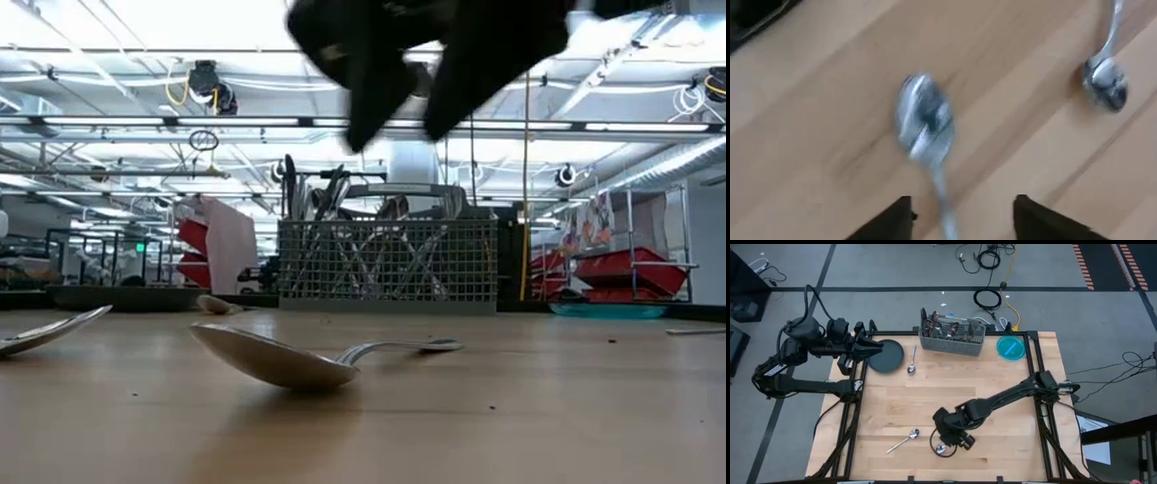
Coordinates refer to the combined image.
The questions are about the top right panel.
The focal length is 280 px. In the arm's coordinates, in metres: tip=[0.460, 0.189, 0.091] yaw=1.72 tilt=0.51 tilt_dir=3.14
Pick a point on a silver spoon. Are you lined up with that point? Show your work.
Silver spoon: at (926, 123)
Where the gripper would land: (939, 203)
Offset right in the image ≈ -0.010 m
Offset up in the image ≈ 0.053 m
Image right, in the arm's axes = (cos(yaw), sin(yaw)) = (cos(1.72), sin(1.72)) = (-0.149, 0.989)
Image up, in the arm's axes = (-sin(yaw), cos(yaw)) = (-0.989, -0.149)
Move = offset right × image right + offset up × image up = -0.010 × (-0.149, 0.989) + 0.053 × (-0.989, -0.149) = (-0.051, -0.018) m
Target = tip + move = (0.460, 0.189) + (-0.051, -0.018) = (0.409, 0.171) m
Length of the move = √((-0.051)² + (-0.018)²) = 0.054 m
Lined up (within 0.02 m)? 0.054 ≥ 0.02, so no
